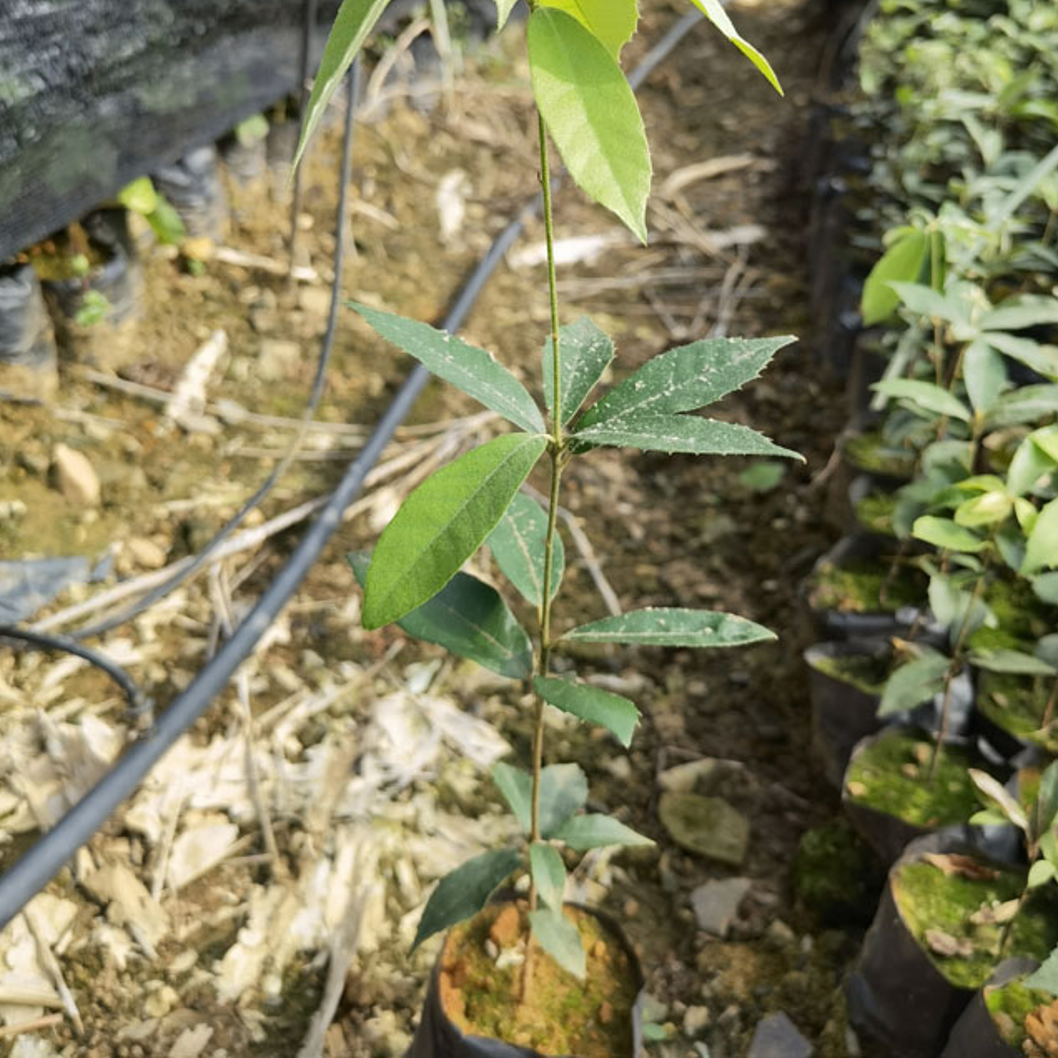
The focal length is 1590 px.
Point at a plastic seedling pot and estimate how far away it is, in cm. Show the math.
Position in the image: (909, 791)
Endpoints: (842, 789), (975, 792)
Apparent span = sqrt((975 - 842)^2 + (792 - 789)^2) = 133 px
Actual span: about 7.4 cm
Distance from the camera = focal length * actual span / apparent span = 1590 * 7.4 / 133 = 88.5 cm
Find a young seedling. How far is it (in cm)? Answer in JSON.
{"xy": [1038, 835], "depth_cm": 76.9}
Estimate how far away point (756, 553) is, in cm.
120.8
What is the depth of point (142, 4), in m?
1.07
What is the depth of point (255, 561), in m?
1.10
